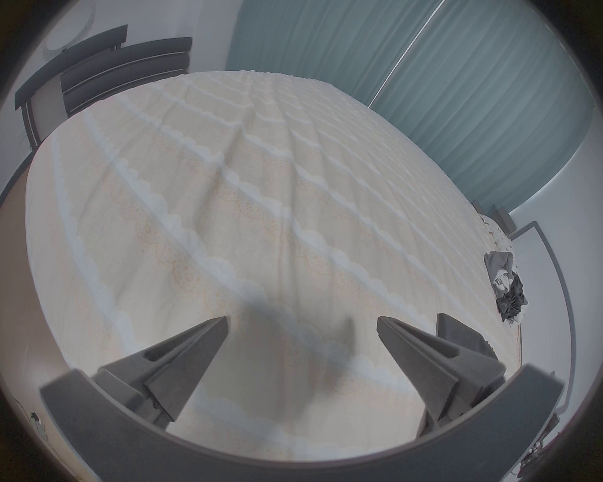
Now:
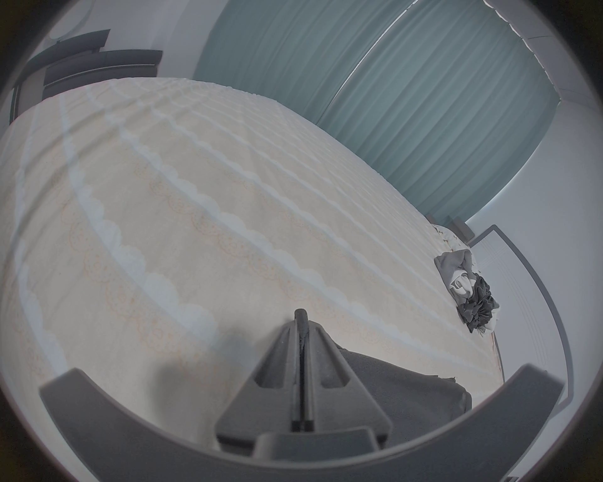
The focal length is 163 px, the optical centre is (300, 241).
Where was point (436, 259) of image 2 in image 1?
[485, 257]
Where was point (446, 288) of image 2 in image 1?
[490, 283]
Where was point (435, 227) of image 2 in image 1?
[482, 218]
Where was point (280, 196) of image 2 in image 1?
[419, 231]
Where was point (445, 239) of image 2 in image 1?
[490, 231]
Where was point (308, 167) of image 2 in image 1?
[412, 188]
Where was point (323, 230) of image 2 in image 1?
[440, 253]
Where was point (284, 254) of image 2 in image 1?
[434, 276]
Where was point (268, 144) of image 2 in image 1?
[385, 168]
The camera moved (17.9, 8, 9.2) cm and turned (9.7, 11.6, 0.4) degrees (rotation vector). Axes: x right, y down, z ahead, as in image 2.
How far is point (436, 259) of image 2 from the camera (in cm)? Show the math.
Match in image 1: (485, 257)
Lens distortion: too large to triangulate
Depth by eye: about 44.8 cm
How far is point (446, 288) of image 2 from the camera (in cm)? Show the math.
Match in image 1: (490, 283)
Lens distortion: too large to triangulate
Depth by eye: about 36.3 cm
